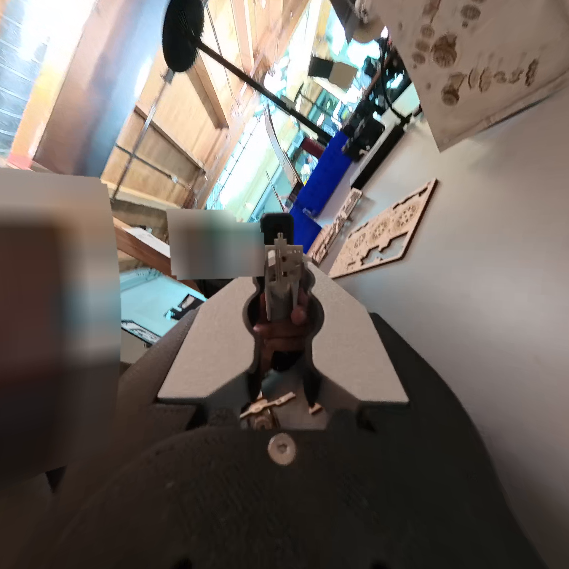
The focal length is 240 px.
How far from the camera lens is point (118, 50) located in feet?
6.285

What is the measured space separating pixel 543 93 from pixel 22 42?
8.107 feet

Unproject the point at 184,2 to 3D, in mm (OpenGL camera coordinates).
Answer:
(-543, 1531, -1296)

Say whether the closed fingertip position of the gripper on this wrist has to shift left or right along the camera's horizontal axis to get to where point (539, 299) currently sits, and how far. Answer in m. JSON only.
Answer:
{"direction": "right", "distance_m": 0.105}

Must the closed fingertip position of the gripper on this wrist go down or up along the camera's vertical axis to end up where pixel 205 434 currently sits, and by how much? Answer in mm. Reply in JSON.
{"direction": "down", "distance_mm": 47}

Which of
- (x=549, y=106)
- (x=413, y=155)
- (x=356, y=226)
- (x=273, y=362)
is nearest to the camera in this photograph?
(x=549, y=106)

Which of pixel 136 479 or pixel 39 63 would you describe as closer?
pixel 136 479

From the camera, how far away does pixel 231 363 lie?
72 millimetres

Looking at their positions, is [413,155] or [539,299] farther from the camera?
[413,155]

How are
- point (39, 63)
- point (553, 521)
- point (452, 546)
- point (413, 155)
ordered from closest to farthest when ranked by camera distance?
point (452, 546) → point (553, 521) → point (413, 155) → point (39, 63)

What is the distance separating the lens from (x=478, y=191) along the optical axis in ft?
0.548

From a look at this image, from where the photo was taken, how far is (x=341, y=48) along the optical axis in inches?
179.69

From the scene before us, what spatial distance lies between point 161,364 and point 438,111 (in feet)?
0.905

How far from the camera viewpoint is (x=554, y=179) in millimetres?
120

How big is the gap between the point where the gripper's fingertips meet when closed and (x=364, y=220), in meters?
0.254

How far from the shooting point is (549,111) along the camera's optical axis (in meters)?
0.147

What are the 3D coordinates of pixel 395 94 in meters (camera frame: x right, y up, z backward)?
(1.202, 2.063, -2.586)

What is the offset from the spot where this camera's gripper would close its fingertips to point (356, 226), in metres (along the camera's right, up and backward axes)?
(0.116, 0.079, -0.234)

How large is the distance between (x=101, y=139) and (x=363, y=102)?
2.411 metres

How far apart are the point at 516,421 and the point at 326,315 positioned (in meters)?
0.076

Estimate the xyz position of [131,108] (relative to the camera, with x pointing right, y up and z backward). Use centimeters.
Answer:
(-130.9, 150.1, -204.1)

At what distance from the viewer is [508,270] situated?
0.117m

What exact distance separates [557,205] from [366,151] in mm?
648

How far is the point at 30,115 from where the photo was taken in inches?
71.43

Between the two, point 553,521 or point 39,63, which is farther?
point 39,63

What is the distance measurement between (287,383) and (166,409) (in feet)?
0.828

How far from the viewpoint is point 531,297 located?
10.2cm
